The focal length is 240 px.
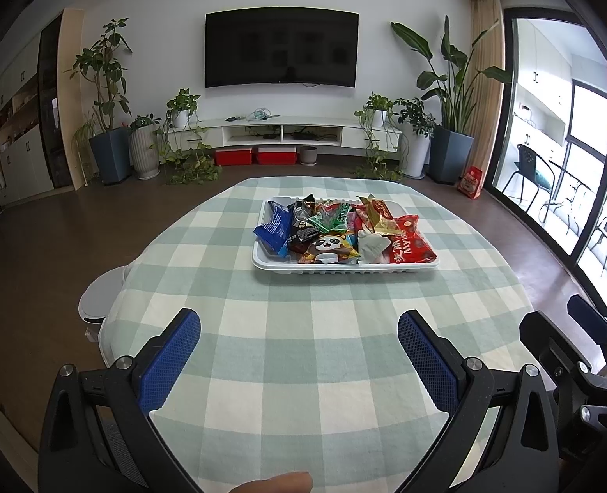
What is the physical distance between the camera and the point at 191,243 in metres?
0.383

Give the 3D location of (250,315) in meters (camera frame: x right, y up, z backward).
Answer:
(-0.064, -0.084, -0.279)

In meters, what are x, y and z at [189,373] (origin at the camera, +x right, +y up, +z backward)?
(-0.119, -0.135, -0.207)

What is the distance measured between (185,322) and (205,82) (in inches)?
89.83

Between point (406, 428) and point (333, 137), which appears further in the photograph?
point (333, 137)

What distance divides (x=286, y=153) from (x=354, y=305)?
6.474 ft

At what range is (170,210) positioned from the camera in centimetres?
140.2

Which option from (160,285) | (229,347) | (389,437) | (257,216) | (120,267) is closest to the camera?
(389,437)

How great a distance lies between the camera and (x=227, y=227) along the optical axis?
42.6 cm

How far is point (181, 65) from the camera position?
148.4 cm

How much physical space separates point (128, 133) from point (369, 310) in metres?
2.274

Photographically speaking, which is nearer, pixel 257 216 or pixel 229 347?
pixel 229 347

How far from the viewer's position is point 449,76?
1632mm

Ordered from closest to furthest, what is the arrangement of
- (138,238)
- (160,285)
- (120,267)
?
(160,285), (120,267), (138,238)

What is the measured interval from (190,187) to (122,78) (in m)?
1.357

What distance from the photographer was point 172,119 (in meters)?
1.606

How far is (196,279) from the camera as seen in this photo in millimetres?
319

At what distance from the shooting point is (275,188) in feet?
1.829

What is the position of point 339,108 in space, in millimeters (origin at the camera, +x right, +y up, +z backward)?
(347, 1312, -1998)

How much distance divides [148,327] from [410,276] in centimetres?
37.2

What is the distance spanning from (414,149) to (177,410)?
241.0 cm

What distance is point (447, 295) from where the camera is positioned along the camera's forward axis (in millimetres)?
300

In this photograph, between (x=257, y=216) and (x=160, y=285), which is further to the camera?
(x=257, y=216)
